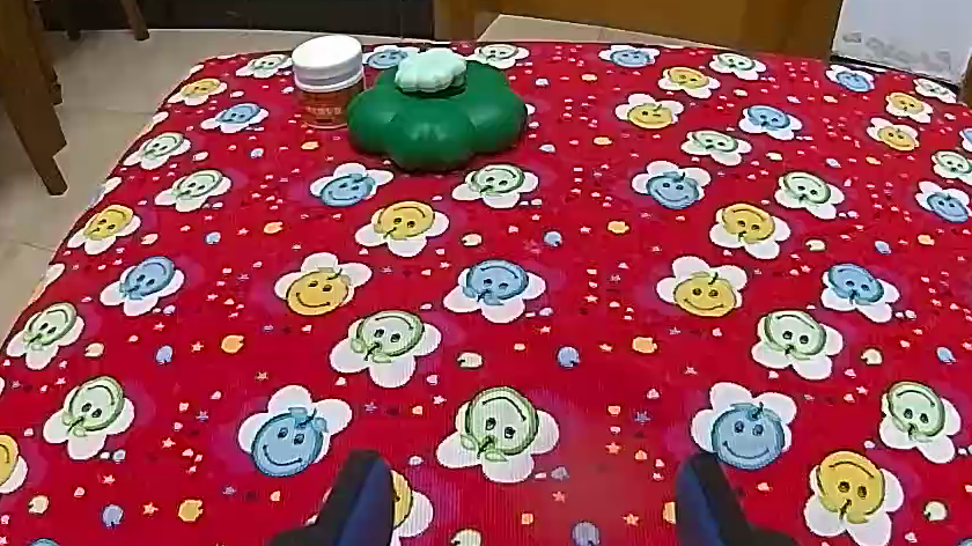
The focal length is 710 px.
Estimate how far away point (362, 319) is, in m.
0.275
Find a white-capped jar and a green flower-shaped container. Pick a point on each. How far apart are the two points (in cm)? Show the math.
White-capped jar: pixel (329, 65), depth ≈ 36.1 cm
Green flower-shaped container: pixel (425, 133), depth ≈ 34.5 cm
Gap in the image plane ≈ 7.2 cm
Depth gap = 36.1 − 34.5 = 1.6 cm
Straight-line distance = √(gap in the image plane² + depth gap²) = √(7.2² + 1.6²) = 7.4 cm
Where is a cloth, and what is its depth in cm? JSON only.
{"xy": [797, 268], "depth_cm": 30.5}
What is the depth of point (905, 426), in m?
0.241
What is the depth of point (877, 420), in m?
0.241
